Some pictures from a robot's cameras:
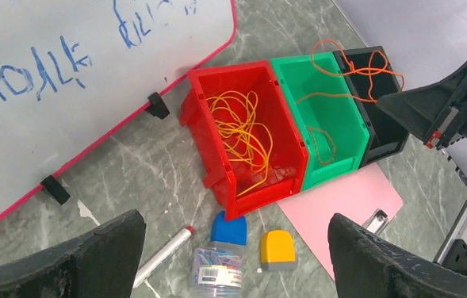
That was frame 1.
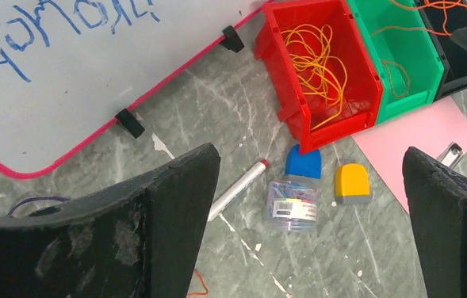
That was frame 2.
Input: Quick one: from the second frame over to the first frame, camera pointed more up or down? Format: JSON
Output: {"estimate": "up"}
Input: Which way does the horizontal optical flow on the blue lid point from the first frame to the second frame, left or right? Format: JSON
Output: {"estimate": "right"}
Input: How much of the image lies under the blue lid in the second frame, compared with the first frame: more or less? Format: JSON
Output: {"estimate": "more"}
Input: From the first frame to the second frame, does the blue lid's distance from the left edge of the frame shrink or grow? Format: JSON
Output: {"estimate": "grow"}
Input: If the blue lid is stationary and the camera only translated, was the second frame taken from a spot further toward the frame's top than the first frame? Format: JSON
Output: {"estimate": "no"}
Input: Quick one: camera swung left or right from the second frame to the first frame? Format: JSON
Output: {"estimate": "right"}
